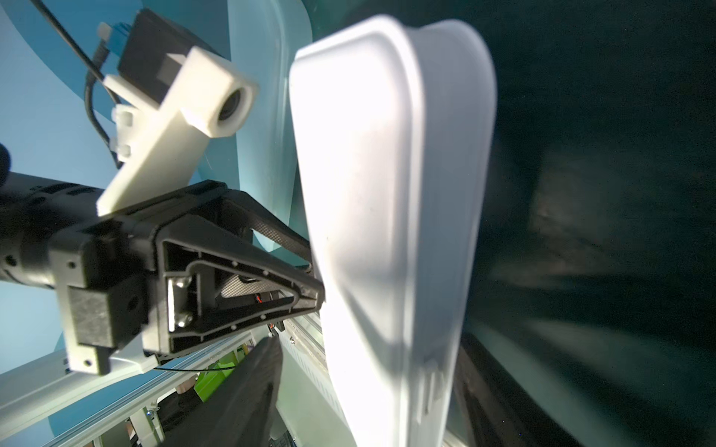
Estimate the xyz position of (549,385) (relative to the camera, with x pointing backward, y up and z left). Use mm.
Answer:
(-89, -56, -69)

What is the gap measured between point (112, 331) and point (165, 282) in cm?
2.4

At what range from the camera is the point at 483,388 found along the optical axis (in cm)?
7.8

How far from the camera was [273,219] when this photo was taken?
0.165m

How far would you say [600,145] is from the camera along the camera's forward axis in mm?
62

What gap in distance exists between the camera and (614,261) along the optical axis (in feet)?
0.217

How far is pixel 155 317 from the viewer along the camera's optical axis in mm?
121

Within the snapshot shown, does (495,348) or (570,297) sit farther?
(495,348)

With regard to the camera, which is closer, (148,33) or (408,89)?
(408,89)

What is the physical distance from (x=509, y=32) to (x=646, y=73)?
3.2cm

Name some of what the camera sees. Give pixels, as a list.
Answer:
- pencil case (388, 193)

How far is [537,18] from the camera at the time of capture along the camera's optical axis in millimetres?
65

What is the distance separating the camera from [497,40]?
0.072 m

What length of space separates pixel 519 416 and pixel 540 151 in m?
0.068

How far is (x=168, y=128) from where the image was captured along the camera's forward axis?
110 mm

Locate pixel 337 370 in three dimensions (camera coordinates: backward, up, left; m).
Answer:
(-0.146, -0.084, 0.011)

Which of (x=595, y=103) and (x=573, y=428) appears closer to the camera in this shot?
(x=595, y=103)

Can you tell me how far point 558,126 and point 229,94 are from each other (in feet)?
0.393
